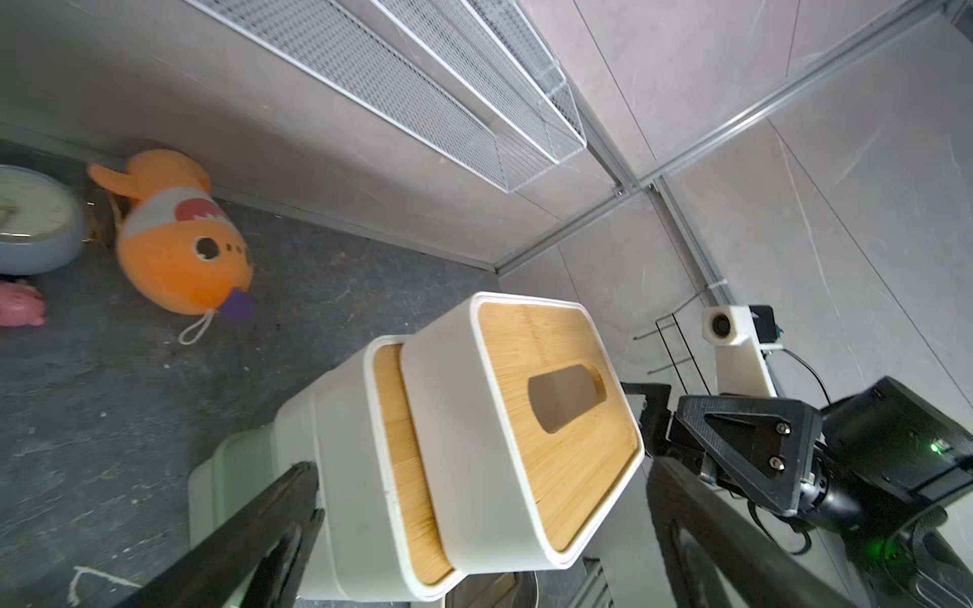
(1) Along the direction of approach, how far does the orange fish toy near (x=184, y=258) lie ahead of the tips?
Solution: About 24.2 centimeters along the axis.
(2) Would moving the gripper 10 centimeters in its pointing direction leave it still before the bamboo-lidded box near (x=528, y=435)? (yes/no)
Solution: No
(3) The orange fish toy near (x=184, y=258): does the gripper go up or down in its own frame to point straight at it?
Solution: In the end effector's frame, pointing straight at the orange fish toy near (x=184, y=258) requires the gripper to move down.
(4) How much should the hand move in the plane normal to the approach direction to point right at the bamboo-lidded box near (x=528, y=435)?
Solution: Move the gripper 2.1 centimeters right and 4.6 centimeters down.
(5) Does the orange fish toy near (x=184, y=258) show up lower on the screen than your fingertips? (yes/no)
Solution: No.
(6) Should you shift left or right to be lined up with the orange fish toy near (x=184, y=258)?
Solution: Left.
